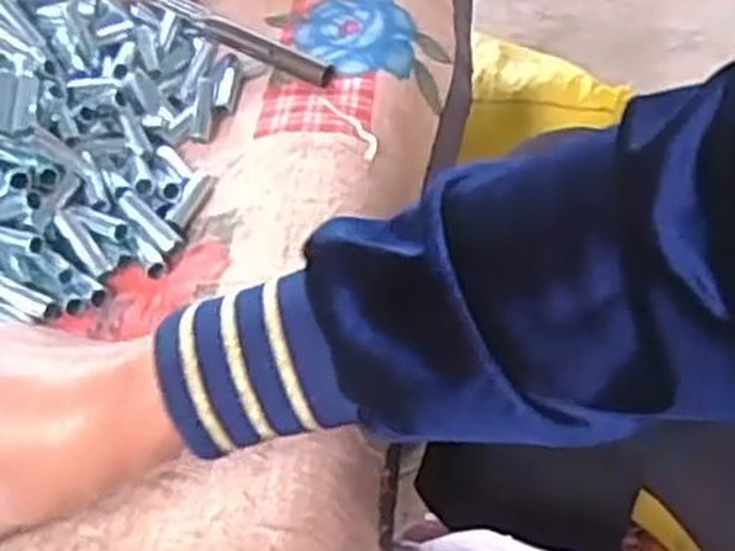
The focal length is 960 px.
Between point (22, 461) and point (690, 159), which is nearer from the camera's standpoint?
point (690, 159)

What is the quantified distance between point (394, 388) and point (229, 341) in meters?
0.061

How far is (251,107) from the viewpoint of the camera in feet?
2.035

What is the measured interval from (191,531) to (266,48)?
1.166 feet

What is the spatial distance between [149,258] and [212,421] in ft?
0.627

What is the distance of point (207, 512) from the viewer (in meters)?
0.393

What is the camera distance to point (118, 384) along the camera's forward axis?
355 mm

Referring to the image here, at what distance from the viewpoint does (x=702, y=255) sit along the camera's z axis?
0.295 m

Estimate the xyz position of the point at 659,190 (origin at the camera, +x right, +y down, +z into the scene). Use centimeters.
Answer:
(9.2, -2.7, 29.7)

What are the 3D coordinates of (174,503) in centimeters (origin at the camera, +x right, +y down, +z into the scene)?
(-7.9, 9.4, 40.1)

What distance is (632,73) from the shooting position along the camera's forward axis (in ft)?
5.362

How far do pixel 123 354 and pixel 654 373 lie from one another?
0.628 ft

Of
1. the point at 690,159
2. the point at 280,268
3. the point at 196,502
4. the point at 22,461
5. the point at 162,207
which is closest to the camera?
the point at 690,159

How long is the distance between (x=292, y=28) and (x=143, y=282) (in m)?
0.258

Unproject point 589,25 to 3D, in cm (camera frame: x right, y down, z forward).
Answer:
(40.0, -44.9, 171.0)

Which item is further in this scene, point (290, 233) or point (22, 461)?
point (290, 233)

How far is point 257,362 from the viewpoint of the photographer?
1.141ft

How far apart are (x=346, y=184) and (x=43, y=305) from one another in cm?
17.2

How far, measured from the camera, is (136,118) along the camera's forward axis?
598 mm

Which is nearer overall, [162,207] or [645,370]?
[645,370]

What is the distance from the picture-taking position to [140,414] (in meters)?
0.352

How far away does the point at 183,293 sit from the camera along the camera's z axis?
497mm

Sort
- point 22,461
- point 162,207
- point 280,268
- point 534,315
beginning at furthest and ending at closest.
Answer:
1. point 162,207
2. point 280,268
3. point 22,461
4. point 534,315
